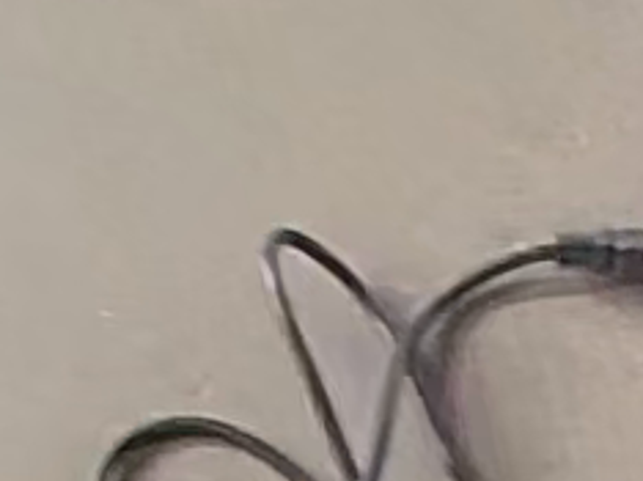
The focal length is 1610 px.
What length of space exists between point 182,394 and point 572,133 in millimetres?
195

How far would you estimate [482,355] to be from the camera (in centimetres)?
62.5

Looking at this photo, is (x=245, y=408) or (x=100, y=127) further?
(x=100, y=127)

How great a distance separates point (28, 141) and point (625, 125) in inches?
10.32

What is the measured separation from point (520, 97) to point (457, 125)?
3.1cm

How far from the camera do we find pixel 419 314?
0.627m

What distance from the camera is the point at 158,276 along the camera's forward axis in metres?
0.674

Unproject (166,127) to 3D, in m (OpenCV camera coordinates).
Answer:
(-0.068, -0.050, 0.716)

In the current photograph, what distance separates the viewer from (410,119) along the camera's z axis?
693 millimetres

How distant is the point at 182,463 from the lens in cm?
61.6

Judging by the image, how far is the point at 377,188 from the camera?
67.4cm

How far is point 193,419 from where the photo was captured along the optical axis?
0.623 metres

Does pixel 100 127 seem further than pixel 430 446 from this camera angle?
Yes

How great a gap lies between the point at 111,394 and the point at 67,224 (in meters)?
0.089

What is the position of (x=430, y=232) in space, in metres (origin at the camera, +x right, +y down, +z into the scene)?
(0.045, -0.003, 0.662)

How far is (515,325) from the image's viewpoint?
0.630 metres

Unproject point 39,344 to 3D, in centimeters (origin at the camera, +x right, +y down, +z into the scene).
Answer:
(-11.3, 4.2, 66.7)

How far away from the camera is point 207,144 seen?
70.7cm

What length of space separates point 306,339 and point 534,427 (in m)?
0.096

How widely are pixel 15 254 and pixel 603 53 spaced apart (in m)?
0.268
